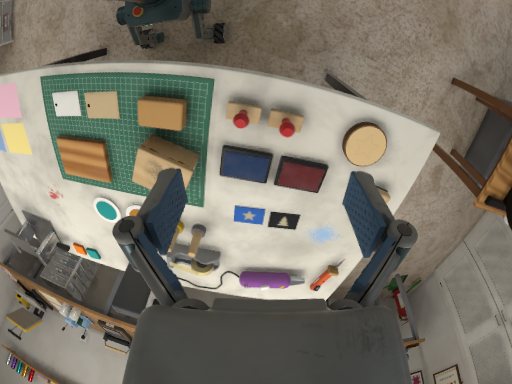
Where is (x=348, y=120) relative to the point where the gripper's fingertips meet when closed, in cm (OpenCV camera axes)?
(16.7, -12.9, 26.8)

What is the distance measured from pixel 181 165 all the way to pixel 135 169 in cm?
9.9

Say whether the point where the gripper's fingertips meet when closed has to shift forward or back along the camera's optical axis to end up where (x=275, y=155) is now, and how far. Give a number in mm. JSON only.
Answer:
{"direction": "forward", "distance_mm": 324}

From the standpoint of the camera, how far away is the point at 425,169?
1405 mm

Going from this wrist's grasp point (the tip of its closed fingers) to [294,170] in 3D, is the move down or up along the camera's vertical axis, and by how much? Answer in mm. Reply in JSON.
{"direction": "up", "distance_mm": 39}

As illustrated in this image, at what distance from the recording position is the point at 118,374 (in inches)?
56.17

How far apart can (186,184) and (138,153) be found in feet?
0.36

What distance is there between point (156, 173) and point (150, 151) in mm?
45

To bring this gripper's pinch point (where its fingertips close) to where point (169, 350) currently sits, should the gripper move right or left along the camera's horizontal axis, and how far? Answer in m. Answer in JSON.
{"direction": "left", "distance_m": 0.026}

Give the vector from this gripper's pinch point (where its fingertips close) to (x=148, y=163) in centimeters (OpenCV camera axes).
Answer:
(-20.6, -4.9, 27.1)

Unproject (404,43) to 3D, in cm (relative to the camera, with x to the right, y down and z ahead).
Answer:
(80.9, -80.9, 92.9)

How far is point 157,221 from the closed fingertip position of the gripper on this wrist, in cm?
6.5

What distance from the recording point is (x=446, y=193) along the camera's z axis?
4.984ft

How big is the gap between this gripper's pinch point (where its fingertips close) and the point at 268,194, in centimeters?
38.6

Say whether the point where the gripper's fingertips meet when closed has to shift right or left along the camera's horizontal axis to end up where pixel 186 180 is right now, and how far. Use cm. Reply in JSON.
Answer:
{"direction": "left", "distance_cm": 13.6}

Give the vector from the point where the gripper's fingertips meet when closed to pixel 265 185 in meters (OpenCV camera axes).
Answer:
(0.015, -0.010, 0.370)

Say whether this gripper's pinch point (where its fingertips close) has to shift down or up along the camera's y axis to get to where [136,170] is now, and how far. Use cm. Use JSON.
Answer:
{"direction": "up", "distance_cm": 3.8}

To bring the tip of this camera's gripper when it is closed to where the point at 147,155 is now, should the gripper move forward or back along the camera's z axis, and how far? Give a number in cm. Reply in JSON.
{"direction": "forward", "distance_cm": 26.1}

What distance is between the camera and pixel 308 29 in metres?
0.96

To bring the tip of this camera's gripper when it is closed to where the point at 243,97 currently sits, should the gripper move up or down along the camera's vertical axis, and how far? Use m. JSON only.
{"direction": "up", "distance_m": 0.162}
